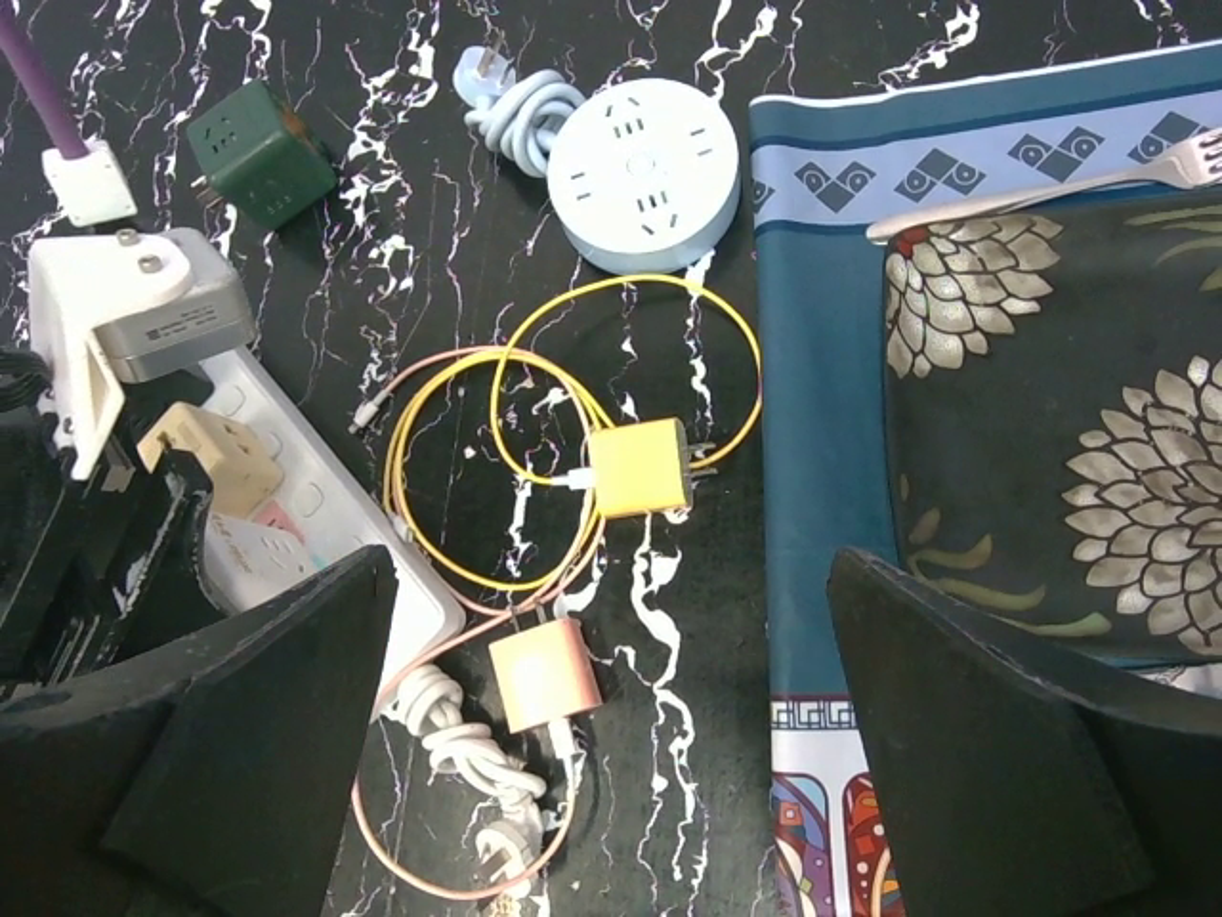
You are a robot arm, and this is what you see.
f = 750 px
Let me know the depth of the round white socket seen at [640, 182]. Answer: Looks like 38.4 centimetres.
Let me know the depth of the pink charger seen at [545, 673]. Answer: Looks like 33.9 centimetres.
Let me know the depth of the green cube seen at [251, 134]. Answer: Looks like 42.8 centimetres.
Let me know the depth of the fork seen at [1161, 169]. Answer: Looks like 34.5 centimetres.
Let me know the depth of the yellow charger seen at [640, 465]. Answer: Looks like 34.9 centimetres.
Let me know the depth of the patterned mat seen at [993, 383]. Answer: Looks like 33.4 centimetres.
